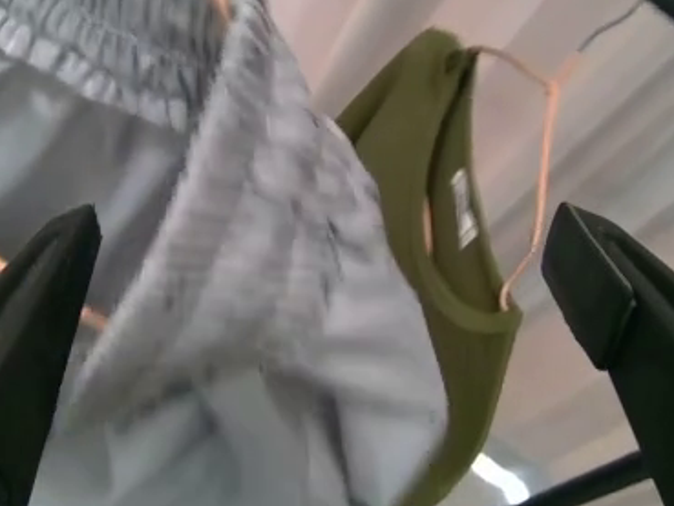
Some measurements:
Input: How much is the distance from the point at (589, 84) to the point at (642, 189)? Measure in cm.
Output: 20.2 centimeters
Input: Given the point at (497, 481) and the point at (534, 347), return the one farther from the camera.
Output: the point at (497, 481)
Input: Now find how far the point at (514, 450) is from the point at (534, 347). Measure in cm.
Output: 34.7 centimeters
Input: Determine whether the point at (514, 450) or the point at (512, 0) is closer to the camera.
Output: the point at (512, 0)
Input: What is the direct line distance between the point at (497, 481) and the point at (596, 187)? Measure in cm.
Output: 82.6 centimeters
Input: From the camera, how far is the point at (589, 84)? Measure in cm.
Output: 104.7 centimeters
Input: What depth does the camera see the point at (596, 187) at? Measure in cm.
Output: 110.9 centimeters
